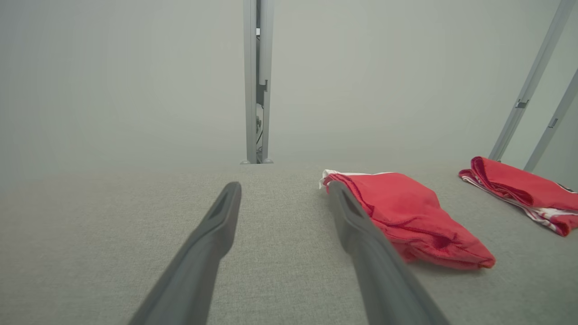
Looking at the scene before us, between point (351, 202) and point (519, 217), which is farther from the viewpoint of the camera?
point (519, 217)

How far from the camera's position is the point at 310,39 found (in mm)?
624

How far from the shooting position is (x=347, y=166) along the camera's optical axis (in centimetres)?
47.0

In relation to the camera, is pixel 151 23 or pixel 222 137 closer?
pixel 151 23

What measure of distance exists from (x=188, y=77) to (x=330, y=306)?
0.638 meters

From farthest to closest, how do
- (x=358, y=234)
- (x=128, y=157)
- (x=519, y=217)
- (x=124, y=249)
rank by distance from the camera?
(x=128, y=157) → (x=519, y=217) → (x=124, y=249) → (x=358, y=234)

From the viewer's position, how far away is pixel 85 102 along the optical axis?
0.578 m

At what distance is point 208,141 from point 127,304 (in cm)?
56.8

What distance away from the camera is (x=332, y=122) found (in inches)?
29.65

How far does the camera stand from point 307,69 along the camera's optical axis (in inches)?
26.01

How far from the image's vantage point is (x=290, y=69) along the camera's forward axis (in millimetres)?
654

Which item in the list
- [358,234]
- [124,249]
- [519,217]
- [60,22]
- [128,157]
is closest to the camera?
[358,234]

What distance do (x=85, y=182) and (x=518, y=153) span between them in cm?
140.5

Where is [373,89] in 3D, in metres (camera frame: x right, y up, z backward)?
(0.275, 0.271, -0.722)

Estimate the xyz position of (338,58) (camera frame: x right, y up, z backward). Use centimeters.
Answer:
(14.6, 34.2, -66.0)

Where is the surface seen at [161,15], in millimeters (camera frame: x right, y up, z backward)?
(-312, 383, -525)

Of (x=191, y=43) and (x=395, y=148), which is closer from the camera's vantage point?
(x=191, y=43)

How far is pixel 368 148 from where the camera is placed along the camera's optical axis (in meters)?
0.824

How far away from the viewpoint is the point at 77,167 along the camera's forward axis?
0.652 metres

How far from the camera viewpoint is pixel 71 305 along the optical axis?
0.584ft

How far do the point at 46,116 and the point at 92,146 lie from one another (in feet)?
0.421

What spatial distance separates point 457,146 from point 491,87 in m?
0.240

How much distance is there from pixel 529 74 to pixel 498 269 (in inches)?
38.71
